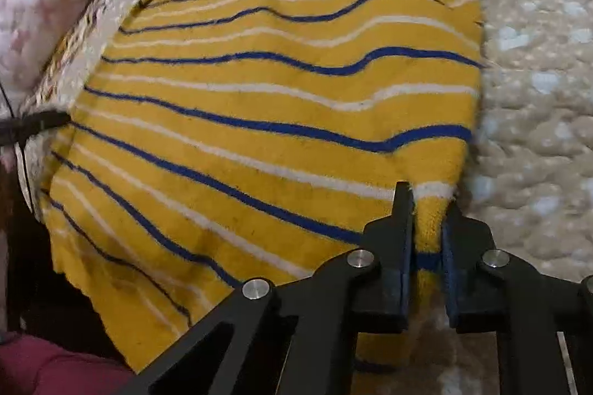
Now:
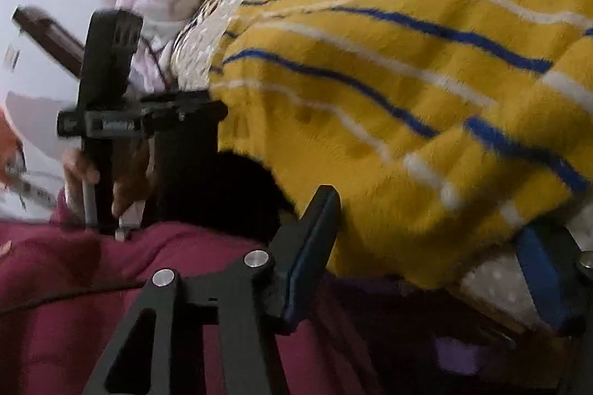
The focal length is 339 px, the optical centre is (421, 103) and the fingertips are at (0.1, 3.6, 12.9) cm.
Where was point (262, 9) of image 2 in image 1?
[79, 137]
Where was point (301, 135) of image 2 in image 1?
[118, 297]
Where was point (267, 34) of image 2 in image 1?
[76, 207]
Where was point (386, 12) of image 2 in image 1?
[159, 231]
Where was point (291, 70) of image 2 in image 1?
[98, 253]
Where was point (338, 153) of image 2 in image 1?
[147, 321]
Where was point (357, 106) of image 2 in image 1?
[153, 293]
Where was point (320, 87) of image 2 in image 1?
[123, 271]
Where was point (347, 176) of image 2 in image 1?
[156, 342]
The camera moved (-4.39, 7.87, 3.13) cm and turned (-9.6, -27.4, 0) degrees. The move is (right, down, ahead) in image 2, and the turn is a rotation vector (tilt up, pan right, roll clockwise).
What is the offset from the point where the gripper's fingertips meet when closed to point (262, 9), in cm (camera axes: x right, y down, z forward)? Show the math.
In image 1: (79, 137)
Lens distortion: too large to triangulate
Depth ≈ 29.1 cm
Right of the camera ≈ -15.3 cm
Down from the camera ≈ -9.1 cm
Offset = (right, down, depth) - fingertips = (-15.3, -9.1, 29.1) - (0.1, 3.6, 12.9) = (-15.4, -12.7, 16.2) cm
Is that point where the fingertips would close? no
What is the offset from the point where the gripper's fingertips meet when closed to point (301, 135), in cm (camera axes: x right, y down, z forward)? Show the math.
In image 1: (118, 297)
Lens distortion: too large to triangulate
Depth ≈ 17.8 cm
Right of the camera ≈ -6.6 cm
Down from the camera ≈ 1.7 cm
Offset = (right, down, depth) - fingertips = (-6.6, 1.7, 17.8) - (0.1, 3.6, 12.9) = (-6.7, -1.9, 4.9) cm
Is that point where the fingertips would close? no
